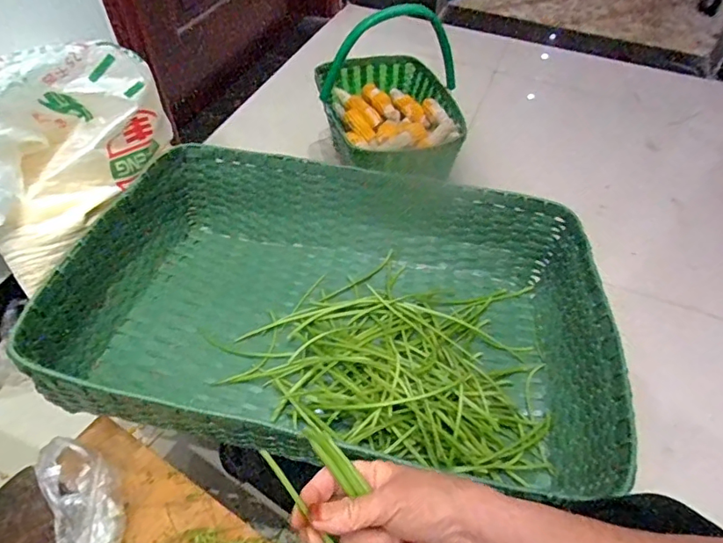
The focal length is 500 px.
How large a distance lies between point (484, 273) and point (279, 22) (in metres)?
1.149

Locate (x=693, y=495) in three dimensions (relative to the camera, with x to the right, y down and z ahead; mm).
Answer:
(528, 355, 786)

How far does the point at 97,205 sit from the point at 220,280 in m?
0.201

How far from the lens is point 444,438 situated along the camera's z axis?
569mm

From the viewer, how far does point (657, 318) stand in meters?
0.976

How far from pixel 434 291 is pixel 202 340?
35.7 centimetres

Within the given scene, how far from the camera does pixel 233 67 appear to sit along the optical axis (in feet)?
4.716

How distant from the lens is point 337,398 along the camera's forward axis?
0.577 m

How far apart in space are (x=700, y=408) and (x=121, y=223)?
0.987m

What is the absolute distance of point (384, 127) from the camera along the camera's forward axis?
1124 millimetres

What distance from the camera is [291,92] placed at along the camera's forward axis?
5.050 ft

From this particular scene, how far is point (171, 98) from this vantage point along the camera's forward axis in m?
1.312

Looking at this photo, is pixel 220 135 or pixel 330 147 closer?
pixel 330 147

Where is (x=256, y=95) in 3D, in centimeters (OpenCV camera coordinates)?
(-31.8, -53.1, 150.5)

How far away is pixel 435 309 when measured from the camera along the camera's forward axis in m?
0.726

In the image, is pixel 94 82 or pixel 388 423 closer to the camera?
pixel 388 423

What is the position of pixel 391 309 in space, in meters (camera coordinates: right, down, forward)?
(0.042, 0.054, 0.706)

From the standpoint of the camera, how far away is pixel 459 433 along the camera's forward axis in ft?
1.905

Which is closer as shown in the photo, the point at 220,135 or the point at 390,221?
the point at 390,221

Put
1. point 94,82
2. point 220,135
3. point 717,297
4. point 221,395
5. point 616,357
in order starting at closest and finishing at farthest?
point 616,357
point 221,395
point 94,82
point 717,297
point 220,135

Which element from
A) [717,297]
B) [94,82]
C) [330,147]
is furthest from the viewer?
[330,147]

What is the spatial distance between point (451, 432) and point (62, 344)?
0.468 metres

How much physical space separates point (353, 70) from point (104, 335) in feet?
2.741
